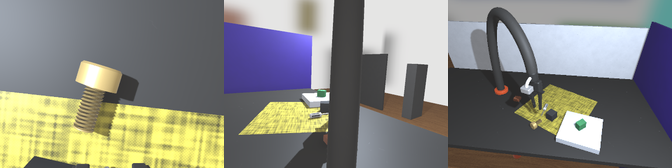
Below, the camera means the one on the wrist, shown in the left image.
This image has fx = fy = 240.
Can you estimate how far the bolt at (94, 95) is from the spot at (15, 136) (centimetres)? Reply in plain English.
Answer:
9.4 cm or so.
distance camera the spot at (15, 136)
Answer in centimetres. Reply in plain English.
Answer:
23.1 cm.
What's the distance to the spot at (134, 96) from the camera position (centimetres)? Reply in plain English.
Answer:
23.1 cm.
